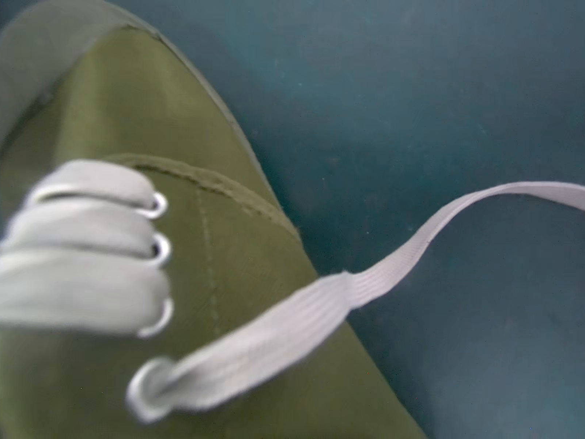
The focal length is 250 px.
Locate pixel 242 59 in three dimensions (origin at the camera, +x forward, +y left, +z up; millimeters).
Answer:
(137, 27, 83)

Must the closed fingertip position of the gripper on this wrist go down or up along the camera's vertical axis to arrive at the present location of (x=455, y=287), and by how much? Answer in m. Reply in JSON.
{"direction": "up", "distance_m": 0.019}

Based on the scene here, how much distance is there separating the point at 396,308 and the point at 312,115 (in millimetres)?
100

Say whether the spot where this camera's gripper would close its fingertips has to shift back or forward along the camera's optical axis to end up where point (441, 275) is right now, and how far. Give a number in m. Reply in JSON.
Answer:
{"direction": "forward", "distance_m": 0.021}

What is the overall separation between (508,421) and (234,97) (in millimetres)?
199

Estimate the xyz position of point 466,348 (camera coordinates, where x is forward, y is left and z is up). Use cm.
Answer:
(11.4, -8.2, -5.6)

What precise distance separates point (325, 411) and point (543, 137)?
0.495 ft

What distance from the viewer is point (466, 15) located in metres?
0.125

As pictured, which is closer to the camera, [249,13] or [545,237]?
[545,237]

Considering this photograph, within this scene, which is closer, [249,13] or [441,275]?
[441,275]

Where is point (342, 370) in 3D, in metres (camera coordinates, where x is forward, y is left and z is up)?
(0.074, -0.015, -0.042)

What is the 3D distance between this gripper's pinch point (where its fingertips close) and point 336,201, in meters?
0.068

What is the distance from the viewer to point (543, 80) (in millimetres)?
118

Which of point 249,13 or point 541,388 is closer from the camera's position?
point 541,388

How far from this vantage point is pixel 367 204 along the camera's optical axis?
0.123 m

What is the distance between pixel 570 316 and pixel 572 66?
0.371 ft

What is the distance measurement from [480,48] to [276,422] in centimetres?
17.4

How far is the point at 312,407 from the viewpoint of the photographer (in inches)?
2.45

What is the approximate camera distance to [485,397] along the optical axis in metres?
0.112

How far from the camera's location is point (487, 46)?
123mm

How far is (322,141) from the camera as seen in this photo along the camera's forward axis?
12.8cm

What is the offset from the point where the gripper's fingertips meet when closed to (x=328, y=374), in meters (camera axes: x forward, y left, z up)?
(-0.026, -0.007, 0.009)

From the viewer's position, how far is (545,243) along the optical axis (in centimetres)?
11.3

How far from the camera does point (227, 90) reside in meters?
0.136

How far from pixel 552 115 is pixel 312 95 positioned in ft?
0.389
